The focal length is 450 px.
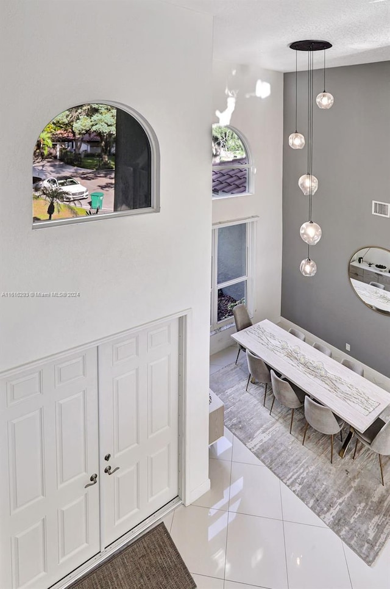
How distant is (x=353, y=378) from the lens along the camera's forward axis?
5.91 metres

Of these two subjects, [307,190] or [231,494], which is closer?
[307,190]

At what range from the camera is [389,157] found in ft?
20.4

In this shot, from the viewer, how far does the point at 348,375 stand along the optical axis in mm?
5973

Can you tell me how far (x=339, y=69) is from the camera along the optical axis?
6566 mm

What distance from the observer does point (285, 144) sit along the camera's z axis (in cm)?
780

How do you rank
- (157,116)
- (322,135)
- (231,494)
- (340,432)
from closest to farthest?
(157,116) < (231,494) < (340,432) < (322,135)

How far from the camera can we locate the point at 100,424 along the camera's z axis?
3.86 m

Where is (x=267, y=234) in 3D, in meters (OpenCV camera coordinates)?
(1.29, -1.06, 8.07)

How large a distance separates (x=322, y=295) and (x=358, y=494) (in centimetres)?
347

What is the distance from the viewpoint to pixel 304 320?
8180mm

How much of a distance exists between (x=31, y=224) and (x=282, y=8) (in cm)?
243

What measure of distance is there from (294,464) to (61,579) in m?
2.82

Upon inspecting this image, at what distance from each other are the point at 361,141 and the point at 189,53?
3.87 metres

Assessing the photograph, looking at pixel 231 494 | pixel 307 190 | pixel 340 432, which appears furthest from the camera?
pixel 340 432

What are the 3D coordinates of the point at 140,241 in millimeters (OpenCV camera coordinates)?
(-433, -421, 3609)

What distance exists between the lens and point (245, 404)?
6.58m

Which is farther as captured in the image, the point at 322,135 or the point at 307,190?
the point at 322,135

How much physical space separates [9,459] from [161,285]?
1757mm

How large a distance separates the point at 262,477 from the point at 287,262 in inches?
165

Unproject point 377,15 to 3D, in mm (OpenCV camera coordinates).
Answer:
(1418, -2163, 3533)

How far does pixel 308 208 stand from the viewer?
7.60 meters

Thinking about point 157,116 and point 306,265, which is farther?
point 306,265
